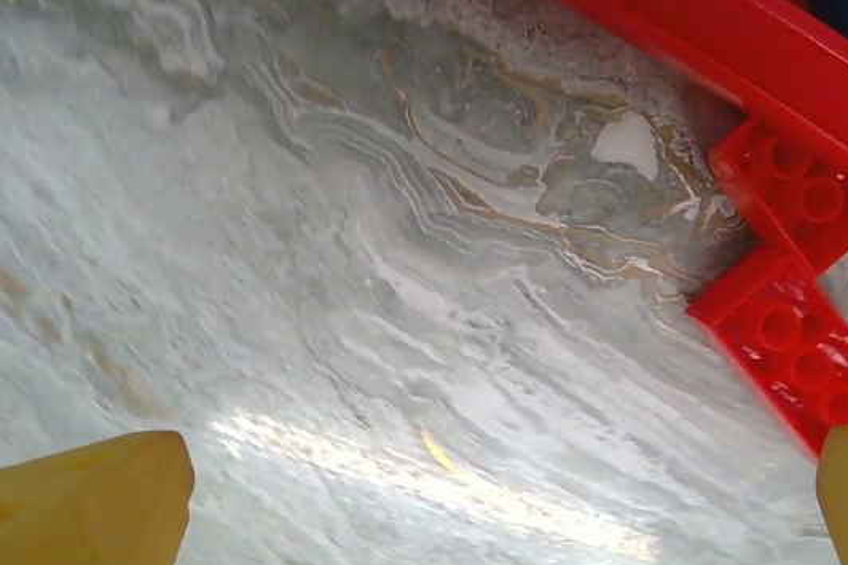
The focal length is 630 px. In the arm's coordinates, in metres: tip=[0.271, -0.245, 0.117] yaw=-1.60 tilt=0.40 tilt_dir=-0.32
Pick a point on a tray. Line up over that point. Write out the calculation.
Tray: pixel (724, 13)
Spot straight below the gripper: (462, 323)
Error right in the picture ≈ 0.060 m
Error up in the picture ≈ 0.082 m
Picture right, in the arm's axes = (cos(yaw), sin(yaw)) = (cos(-1.60), sin(-1.60)) = (-0.029, -1.000)
Picture up, in the arm's axes = (-sin(yaw), cos(yaw)) = (1.000, -0.029)
Move = error right * picture right + error up * picture up = 0.060 * (-0.029, -1.000) + 0.082 * (1.000, -0.029) = (0.080, -0.062) m
New position = tip + move = (0.271, -0.245) + (0.080, -0.062) = (0.351, -0.307) m
Length of the move = sqrt(0.080^2 + (-0.062)^2) = 0.101 m
Lined up before moving (within 0.02 m)? 0.101 >= 0.02, so no
